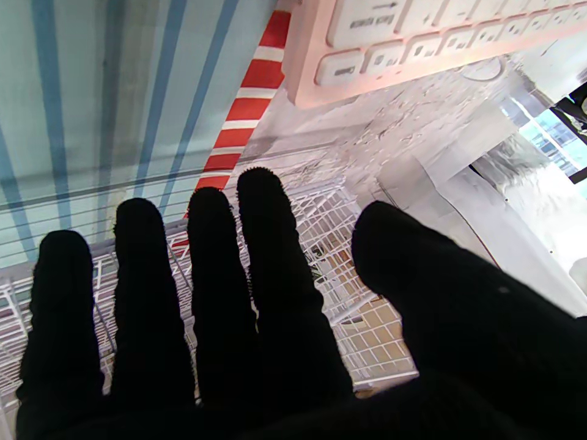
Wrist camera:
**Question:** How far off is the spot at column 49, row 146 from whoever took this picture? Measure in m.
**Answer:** 0.109 m

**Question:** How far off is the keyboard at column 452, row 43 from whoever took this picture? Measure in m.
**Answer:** 0.142 m

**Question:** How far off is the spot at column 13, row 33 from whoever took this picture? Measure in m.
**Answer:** 0.078 m

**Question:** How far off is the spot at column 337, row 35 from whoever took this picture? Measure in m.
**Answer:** 0.101 m

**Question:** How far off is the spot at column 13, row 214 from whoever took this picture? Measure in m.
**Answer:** 0.125 m

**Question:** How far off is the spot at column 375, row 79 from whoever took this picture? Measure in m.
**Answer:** 0.132 m

